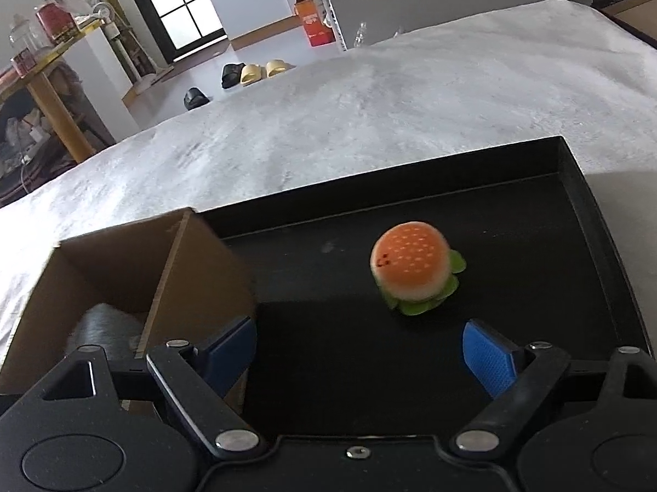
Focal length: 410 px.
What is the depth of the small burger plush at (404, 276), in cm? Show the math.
Actual size ~ 4.9 cm
Opposite edges: (383, 298), (445, 237)
Apparent size = sqrt((445 - 383)**2 + (298 - 237)**2) = 87 px
Depth = focal length * actual size / apparent size = 410 * 4.9 / 87 = 23.1 cm
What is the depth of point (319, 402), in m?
0.210
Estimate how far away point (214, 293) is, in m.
0.212
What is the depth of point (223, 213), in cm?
31.5
